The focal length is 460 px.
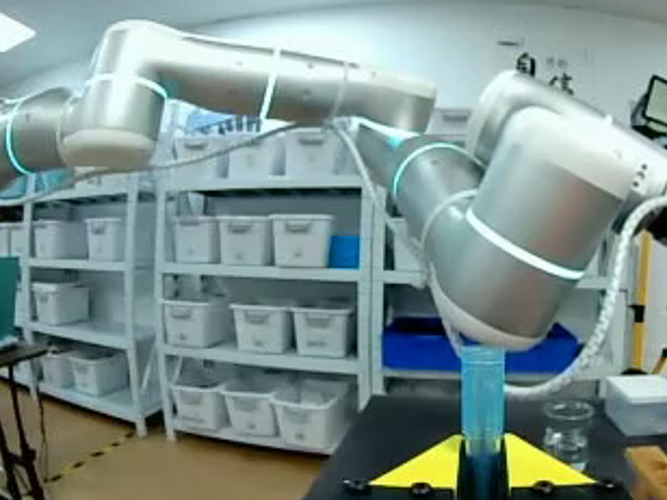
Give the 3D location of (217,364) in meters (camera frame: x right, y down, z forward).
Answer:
(-0.731, 0.660, 2.662)

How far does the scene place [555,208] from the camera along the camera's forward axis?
277 mm

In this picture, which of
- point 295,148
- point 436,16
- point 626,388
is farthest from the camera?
point 436,16

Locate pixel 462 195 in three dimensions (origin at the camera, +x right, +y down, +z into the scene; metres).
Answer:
(0.099, -0.043, 0.344)

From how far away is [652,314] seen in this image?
6.723 ft

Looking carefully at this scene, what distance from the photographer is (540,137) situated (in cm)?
28.2

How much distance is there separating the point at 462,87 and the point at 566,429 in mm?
2346

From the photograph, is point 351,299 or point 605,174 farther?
point 351,299

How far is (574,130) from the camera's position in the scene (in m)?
0.277

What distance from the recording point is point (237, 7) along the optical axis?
9.145 feet

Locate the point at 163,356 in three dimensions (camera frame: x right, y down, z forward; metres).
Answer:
(-0.971, 0.544, 2.365)

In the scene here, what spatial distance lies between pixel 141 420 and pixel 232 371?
65.8cm

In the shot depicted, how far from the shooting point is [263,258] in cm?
222.2

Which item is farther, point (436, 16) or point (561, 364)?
point (436, 16)

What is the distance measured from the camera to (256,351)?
2239mm

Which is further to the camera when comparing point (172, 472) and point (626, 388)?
point (172, 472)

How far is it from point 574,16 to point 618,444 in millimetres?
2671

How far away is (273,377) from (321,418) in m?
0.512

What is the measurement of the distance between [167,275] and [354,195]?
1.348 m

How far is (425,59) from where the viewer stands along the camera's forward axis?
8.270 feet

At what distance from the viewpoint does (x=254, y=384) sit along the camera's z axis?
244.5cm

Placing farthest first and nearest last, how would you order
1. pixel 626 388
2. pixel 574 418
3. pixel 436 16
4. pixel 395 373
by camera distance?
pixel 436 16 > pixel 395 373 > pixel 626 388 > pixel 574 418

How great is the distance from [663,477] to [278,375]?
234.5cm
